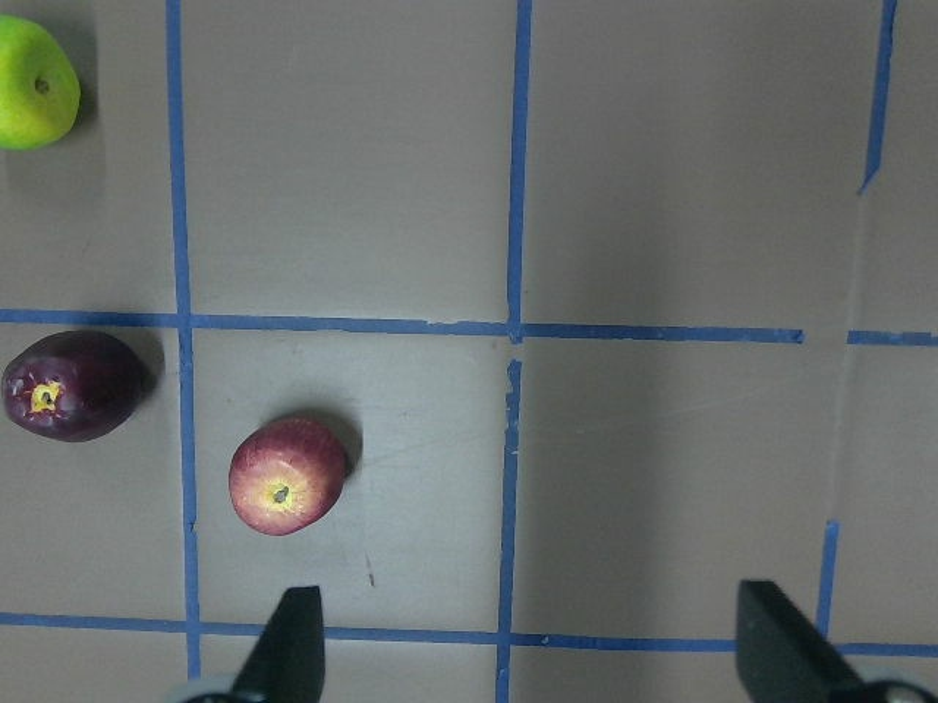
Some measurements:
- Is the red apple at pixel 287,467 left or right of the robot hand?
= left
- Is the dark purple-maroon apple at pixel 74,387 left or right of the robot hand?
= left
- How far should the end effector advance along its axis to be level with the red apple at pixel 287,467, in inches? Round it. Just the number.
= 11
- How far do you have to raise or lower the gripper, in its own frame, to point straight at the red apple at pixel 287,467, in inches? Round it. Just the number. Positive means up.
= -2
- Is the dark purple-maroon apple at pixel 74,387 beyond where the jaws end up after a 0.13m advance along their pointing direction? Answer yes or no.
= yes
